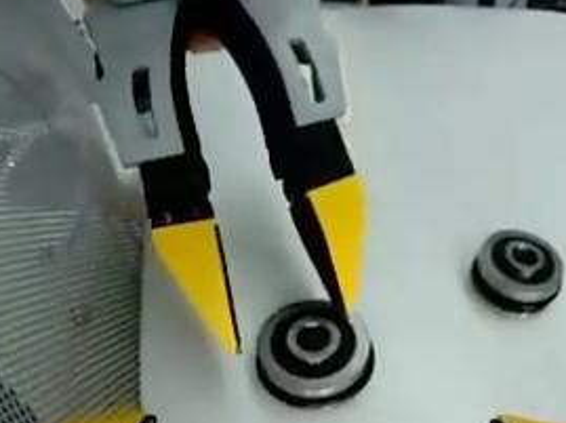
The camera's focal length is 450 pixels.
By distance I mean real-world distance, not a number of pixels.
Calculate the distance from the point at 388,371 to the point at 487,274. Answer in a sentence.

The distance of the point at 388,371 from the point at 487,274 is about 59 mm.

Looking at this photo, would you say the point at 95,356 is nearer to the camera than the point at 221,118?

Yes

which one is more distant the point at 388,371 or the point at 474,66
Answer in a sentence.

Out of the point at 388,371 and the point at 474,66, the one further from the camera is the point at 474,66.

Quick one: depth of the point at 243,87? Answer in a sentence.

The estimated depth of the point at 243,87 from the camera is 364 mm.

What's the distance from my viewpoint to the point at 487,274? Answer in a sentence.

In this image, the depth of the point at 487,274 is roughly 173 mm.

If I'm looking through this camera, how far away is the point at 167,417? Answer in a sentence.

The point at 167,417 sits 155 mm from the camera.

